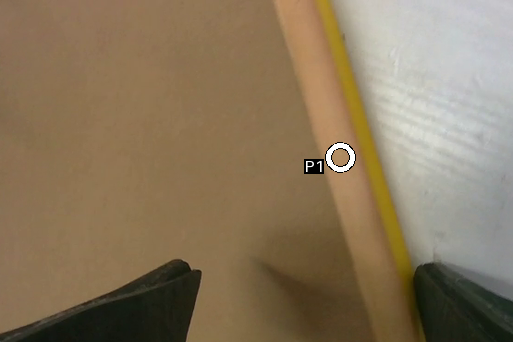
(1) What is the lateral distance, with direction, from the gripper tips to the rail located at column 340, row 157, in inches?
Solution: right 0.5
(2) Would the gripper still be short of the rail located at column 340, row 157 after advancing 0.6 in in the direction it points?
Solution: yes
